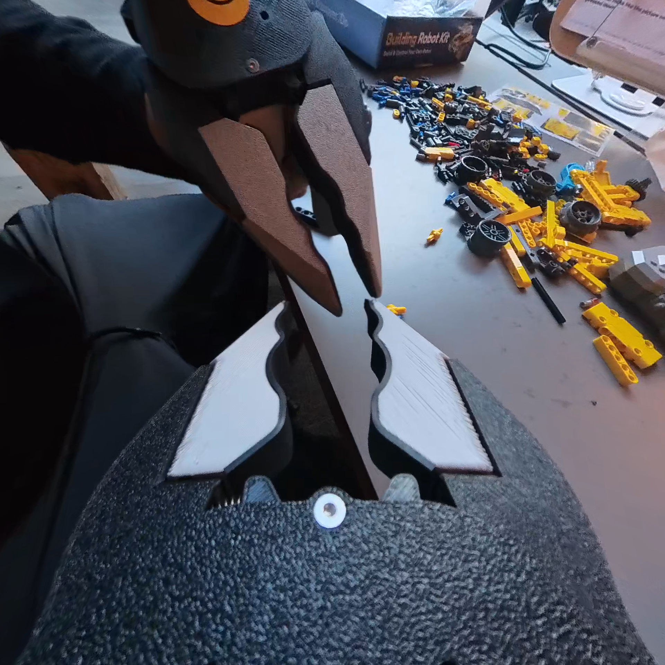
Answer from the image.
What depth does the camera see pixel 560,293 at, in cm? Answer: Roughly 24.9 cm.
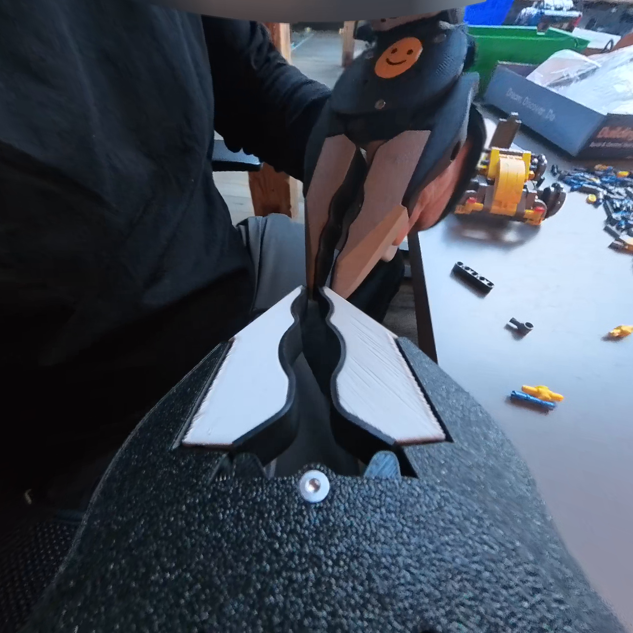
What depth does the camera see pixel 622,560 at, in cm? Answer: Roughly 12.7 cm.
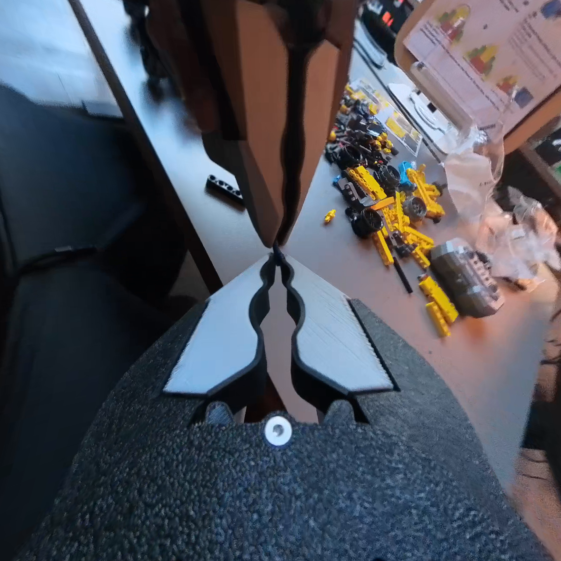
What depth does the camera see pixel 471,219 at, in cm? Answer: Roughly 42.0 cm.
